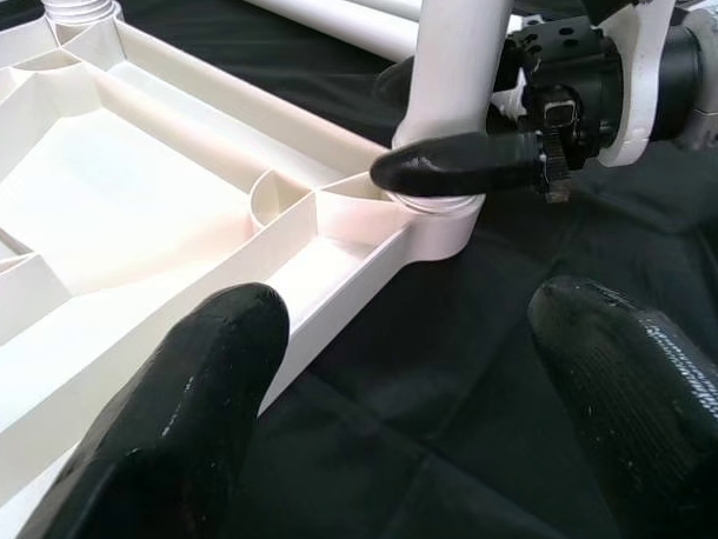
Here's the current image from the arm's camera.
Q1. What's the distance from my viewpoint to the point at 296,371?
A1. 8.3 in

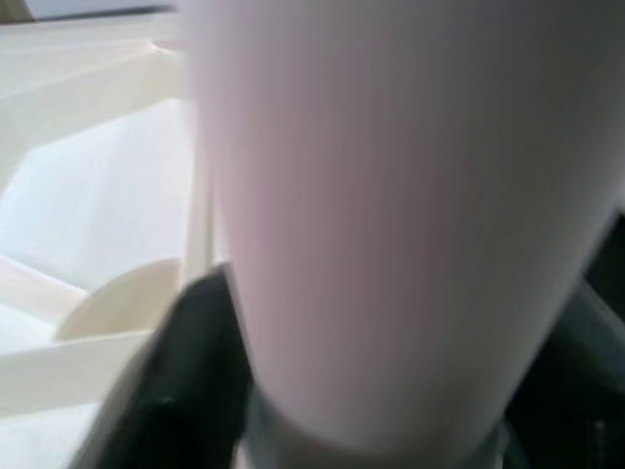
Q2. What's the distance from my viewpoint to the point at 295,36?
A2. 1.6 in

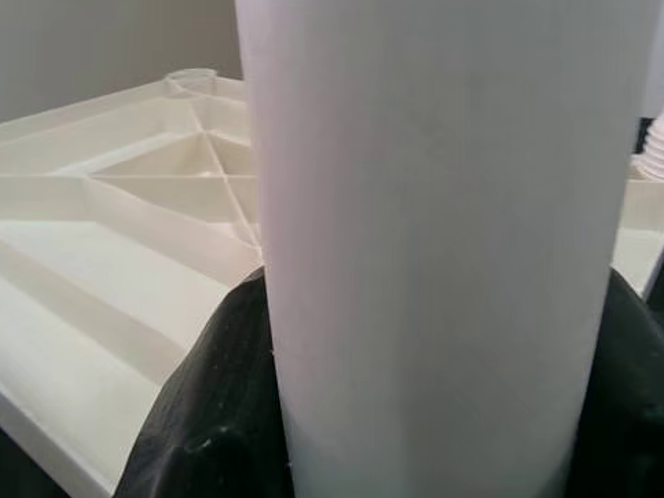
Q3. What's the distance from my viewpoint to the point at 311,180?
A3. 2.0 in

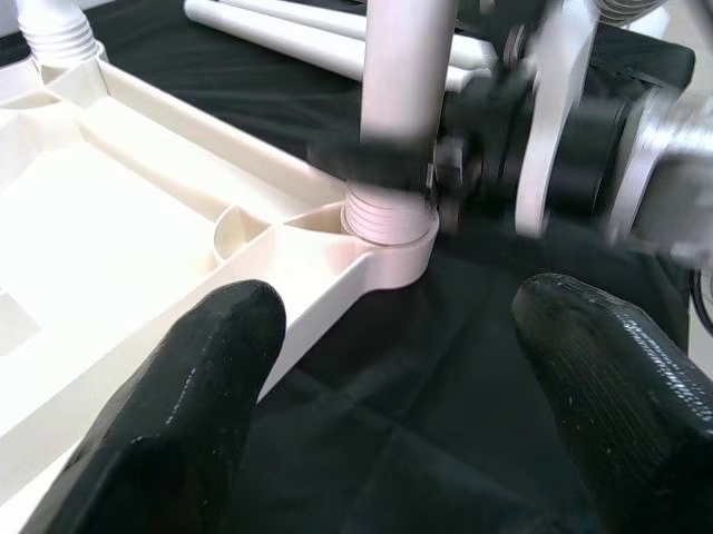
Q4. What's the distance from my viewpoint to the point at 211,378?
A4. 2.5 in

